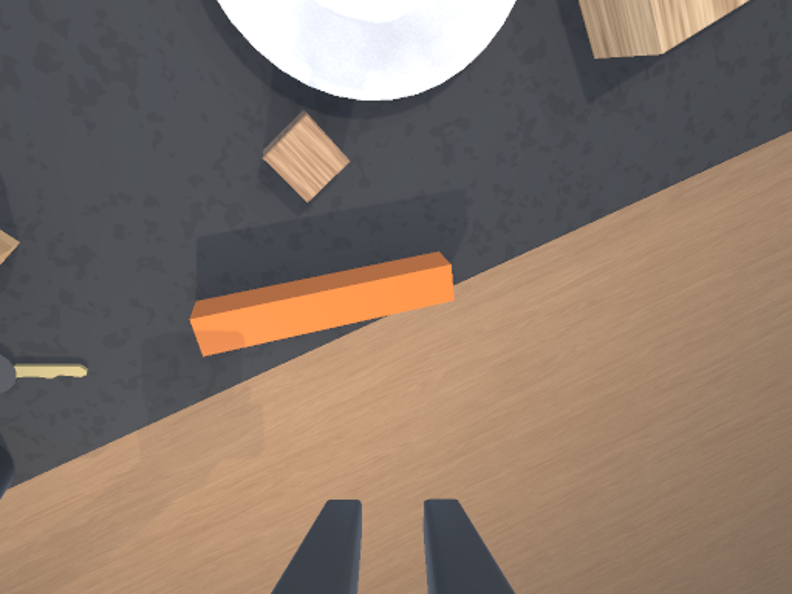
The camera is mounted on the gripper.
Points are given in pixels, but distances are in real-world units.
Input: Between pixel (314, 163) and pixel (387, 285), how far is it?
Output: About 7 cm
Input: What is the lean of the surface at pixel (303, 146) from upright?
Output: About 90 degrees
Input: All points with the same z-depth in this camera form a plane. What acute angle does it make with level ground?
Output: About 28 degrees
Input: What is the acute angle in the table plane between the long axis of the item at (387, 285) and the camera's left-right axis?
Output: About 7 degrees
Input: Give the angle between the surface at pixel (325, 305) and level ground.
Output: About 0 degrees
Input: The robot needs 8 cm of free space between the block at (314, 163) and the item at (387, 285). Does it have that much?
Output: No
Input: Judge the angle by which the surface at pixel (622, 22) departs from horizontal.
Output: About 90 degrees
